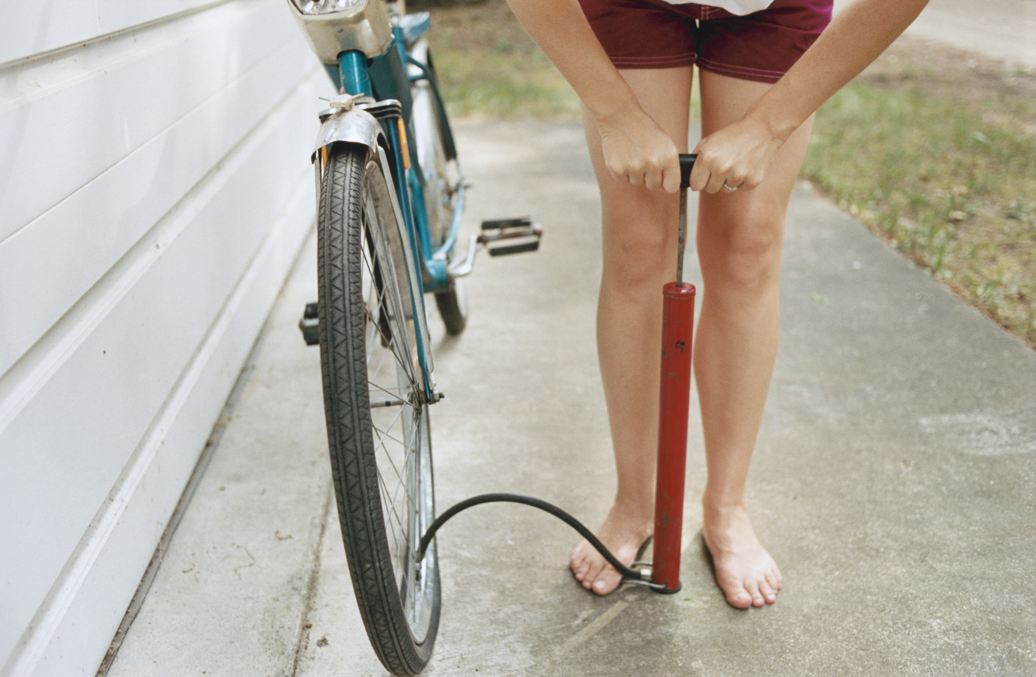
the pump hose depth (from camera):
1.56m
farther object (the point at x=631, y=408 | the point at x=961, y=405):
The point at x=961, y=405
camera range to the point at x=750, y=562:
1.63m
distance from camera to the point at x=799, y=21:
1.44m
